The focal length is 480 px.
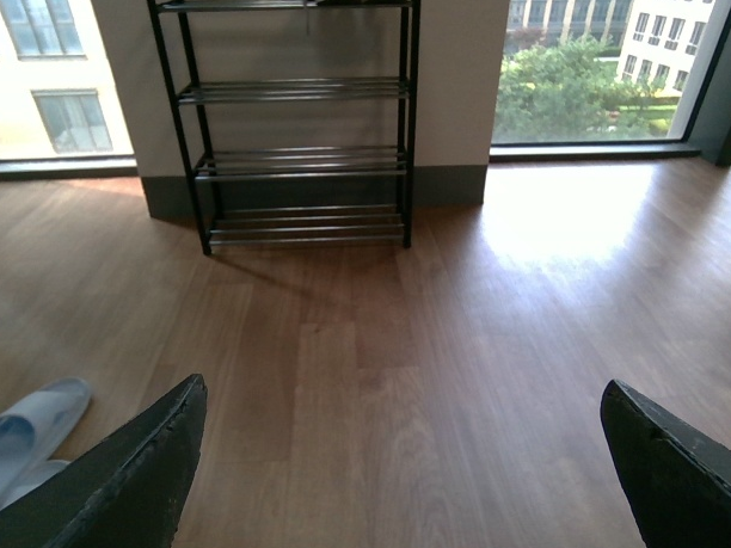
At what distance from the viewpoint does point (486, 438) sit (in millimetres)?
693

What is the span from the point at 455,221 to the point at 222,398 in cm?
79.0

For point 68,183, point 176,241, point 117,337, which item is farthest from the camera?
point 68,183

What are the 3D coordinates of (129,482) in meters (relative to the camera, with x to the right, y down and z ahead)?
(-0.035, 0.031, 0.070)

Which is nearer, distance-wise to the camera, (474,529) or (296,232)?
(474,529)

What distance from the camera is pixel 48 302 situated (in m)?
0.96

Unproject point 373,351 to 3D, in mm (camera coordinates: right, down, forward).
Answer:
(14, 139, 847)

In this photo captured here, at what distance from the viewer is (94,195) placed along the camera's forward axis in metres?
1.42

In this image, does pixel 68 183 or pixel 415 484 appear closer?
pixel 415 484

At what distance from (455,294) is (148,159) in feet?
2.79

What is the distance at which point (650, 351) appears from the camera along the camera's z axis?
2.788 ft

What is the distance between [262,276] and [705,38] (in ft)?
5.27

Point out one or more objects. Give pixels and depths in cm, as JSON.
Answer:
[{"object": "slides", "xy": [31, 429], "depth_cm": 66.3}]

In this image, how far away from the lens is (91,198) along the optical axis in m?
1.40

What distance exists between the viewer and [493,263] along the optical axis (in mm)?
1104

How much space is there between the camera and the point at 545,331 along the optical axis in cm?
89.8

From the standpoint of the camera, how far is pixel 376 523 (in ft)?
1.93

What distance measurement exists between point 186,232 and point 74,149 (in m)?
0.66
